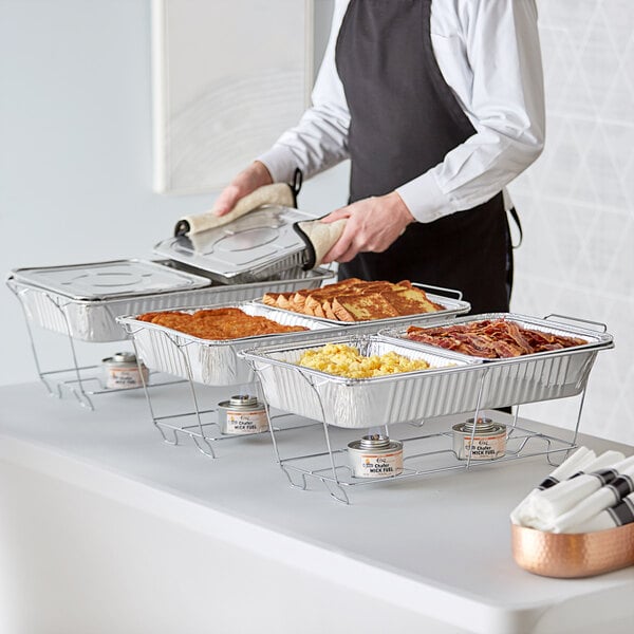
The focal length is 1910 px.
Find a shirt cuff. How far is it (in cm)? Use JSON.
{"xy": [425, 199], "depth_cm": 341.5}
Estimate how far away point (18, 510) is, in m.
3.048
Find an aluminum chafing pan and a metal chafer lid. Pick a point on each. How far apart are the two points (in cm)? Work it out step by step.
Aluminum chafing pan: at (130, 301), depth ≈ 319.4 cm
Metal chafer lid: at (111, 279), depth ≈ 329.7 cm
Offset in the image plane ≈ 5.8 cm
Depth offset = 329.7 - 319.4 = 10.3 cm
Total distance = sqrt(offset in the image plane^2 + depth offset^2) = sqrt(5.8^2 + 10.3^2) = 11.8 cm
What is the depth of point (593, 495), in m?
2.476
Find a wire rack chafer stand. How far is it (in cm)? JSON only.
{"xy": [424, 403], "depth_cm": 273.5}
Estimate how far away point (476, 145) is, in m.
3.389
